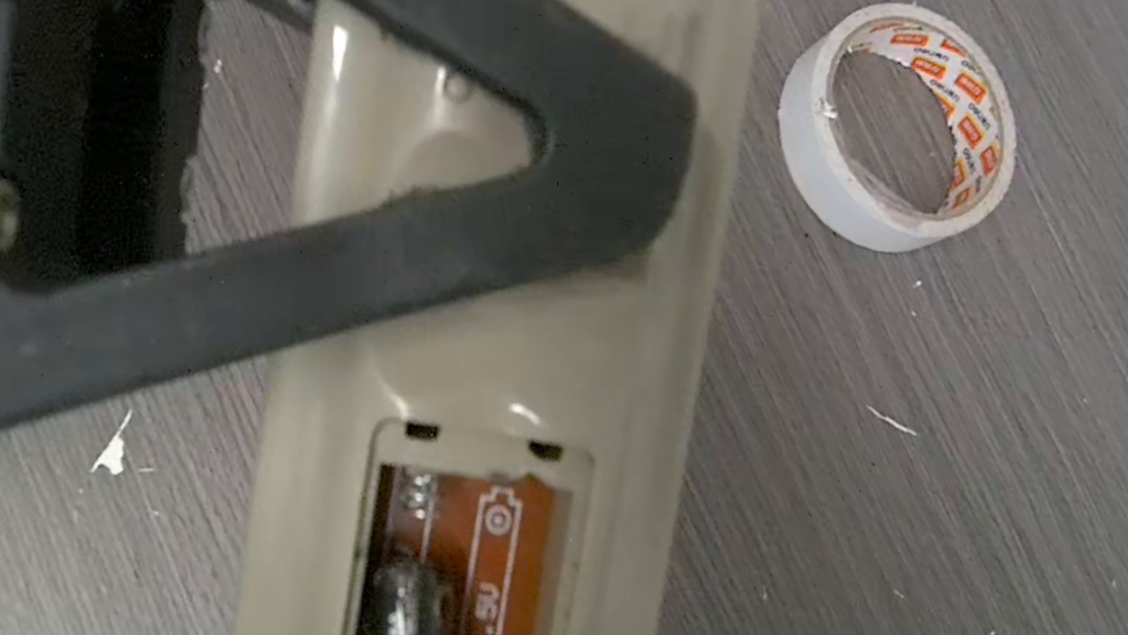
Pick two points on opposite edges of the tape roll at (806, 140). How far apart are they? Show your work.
Actual size ≈ 9.8 cm
Opposite edges: (796, 184), (997, 73)
Size in the image = sqrt((997 - 796)^2 + (184 - 73)^2) = 230 px
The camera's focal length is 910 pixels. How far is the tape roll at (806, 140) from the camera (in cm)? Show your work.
Distance = focal length * actual size / size in the image = 910 * 9.8 / 230 = 38.8 cm
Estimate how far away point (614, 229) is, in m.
0.089
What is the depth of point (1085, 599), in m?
0.368
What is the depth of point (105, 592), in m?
0.289
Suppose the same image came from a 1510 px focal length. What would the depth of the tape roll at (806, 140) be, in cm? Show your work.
Distance = focal length * actual size / size in the image = 1510 * 9.8 / 230 = 64.3 cm
